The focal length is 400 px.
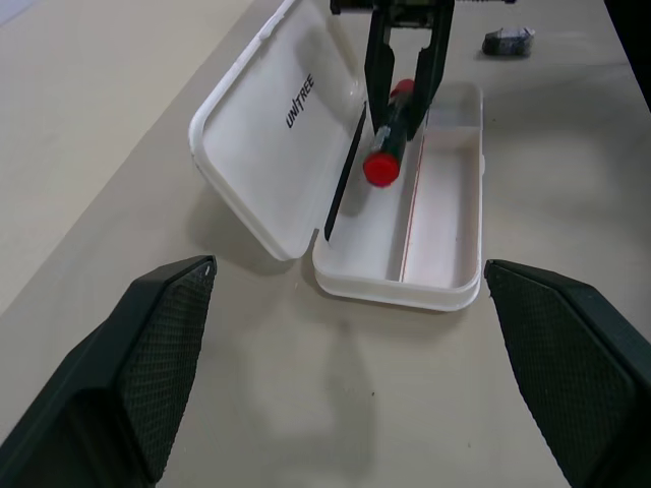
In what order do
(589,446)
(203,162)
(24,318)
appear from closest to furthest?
(589,446)
(203,162)
(24,318)

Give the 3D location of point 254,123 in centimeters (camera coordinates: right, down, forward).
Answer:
(-3.7, -6.6, 21.3)

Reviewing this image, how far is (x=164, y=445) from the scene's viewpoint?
70 millimetres

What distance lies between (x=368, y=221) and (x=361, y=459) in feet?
0.431

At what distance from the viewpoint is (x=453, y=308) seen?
7.75 inches

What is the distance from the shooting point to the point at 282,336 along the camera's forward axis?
0.203m

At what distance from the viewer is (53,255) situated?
26.7 cm

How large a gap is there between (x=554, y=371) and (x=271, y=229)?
160 millimetres

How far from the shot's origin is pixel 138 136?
0.347 metres

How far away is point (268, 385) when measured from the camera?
0.612 feet

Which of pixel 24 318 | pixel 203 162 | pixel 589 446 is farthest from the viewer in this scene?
pixel 24 318

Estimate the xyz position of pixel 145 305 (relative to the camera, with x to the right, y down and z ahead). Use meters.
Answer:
(-0.031, 0.010, 0.069)

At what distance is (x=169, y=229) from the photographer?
26.7 centimetres

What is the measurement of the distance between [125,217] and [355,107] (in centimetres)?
19.2

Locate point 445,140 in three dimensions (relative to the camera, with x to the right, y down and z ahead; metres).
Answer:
(0.084, -0.074, 0.278)

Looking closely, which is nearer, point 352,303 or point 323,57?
point 352,303

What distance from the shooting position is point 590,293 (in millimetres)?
73

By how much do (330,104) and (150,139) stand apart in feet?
0.537

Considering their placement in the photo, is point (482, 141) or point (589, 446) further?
point (482, 141)

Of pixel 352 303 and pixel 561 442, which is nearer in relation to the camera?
pixel 561 442

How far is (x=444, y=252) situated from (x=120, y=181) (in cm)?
24.8

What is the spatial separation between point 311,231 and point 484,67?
0.752ft

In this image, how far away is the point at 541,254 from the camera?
0.214 metres
